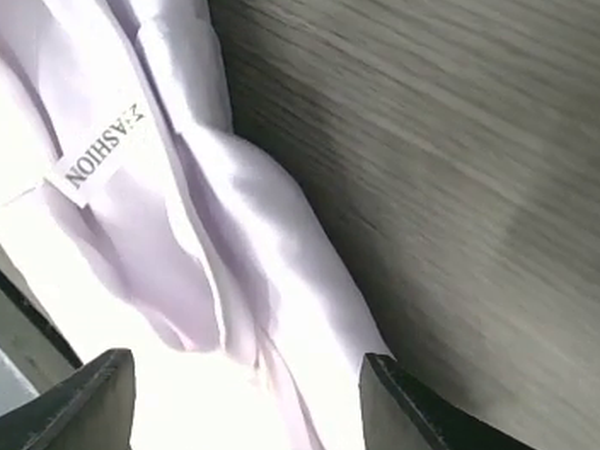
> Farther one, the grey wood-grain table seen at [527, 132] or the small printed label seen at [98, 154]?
The small printed label.
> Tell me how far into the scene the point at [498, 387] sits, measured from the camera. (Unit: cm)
18.3 cm.
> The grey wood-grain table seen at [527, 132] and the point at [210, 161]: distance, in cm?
8.0 cm.
